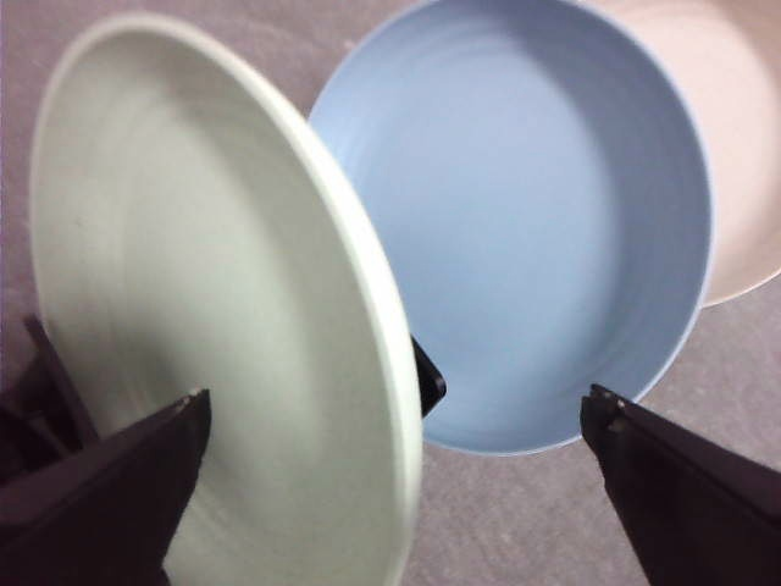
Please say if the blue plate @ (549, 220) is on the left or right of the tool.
The blue plate @ (549, 220)? right.
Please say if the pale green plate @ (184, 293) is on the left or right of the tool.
The pale green plate @ (184, 293)? left.
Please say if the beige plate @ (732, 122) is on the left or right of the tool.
The beige plate @ (732, 122)? right.
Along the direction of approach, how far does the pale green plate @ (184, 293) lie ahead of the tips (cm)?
Looks like 7.2 centimetres.
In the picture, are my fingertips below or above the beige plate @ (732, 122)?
In the picture, the fingertips are below the beige plate @ (732, 122).
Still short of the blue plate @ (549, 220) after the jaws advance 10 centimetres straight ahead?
Yep.
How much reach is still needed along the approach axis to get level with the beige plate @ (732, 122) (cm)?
Still 22.2 centimetres.
